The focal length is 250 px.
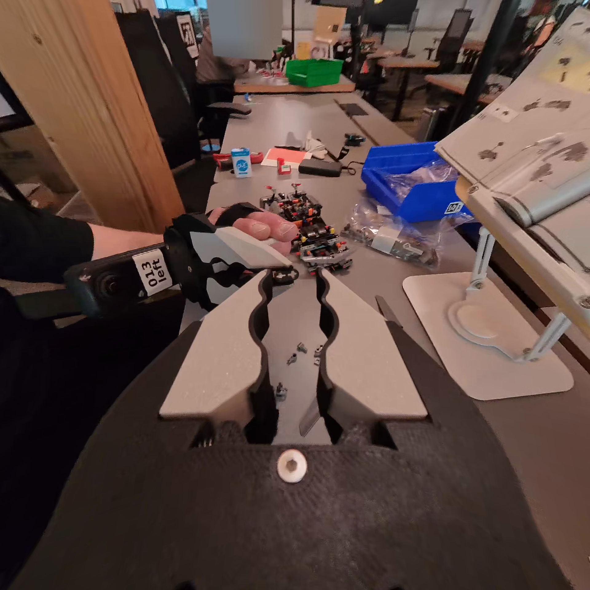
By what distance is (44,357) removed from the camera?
0.350 meters

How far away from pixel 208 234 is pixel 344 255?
0.322m

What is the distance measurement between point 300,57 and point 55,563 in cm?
278.8

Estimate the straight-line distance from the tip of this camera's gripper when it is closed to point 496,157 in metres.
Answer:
0.370

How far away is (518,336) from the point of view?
0.378m

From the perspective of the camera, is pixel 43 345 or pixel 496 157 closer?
pixel 496 157

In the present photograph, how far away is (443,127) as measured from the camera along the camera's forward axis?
283.4cm

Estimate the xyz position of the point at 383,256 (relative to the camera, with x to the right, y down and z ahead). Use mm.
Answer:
(181, -79, 509)

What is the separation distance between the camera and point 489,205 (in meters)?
0.296

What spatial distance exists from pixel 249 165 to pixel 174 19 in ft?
6.400

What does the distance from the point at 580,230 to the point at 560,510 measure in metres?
0.279

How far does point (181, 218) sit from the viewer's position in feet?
0.674

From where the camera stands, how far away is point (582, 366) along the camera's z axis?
0.353 metres

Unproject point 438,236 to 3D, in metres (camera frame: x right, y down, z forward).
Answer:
(0.293, -0.119, 0.505)

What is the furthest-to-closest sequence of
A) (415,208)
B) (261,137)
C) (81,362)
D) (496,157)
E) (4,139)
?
1. (4,139)
2. (261,137)
3. (415,208)
4. (81,362)
5. (496,157)

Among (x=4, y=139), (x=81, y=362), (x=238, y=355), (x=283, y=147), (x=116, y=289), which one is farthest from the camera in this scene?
(x=4, y=139)

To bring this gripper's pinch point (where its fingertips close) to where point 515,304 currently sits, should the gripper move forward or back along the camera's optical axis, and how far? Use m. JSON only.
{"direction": "forward", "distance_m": 0.274}

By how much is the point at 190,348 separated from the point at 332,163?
2.696 ft

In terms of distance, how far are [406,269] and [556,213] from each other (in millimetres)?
240

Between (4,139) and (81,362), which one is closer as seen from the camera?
(81,362)

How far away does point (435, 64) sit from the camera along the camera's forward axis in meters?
3.311

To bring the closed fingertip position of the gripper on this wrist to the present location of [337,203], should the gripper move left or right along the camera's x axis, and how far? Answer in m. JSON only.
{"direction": "right", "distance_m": 0.111}

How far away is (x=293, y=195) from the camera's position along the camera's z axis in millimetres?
611

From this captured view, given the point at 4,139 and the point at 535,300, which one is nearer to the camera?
the point at 535,300

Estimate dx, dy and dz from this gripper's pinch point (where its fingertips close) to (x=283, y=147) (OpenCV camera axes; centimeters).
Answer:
(-4.3, -51.7, 73.7)

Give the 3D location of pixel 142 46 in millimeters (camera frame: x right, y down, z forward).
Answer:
(-647, -1055, 1052)

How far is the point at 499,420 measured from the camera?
306 millimetres
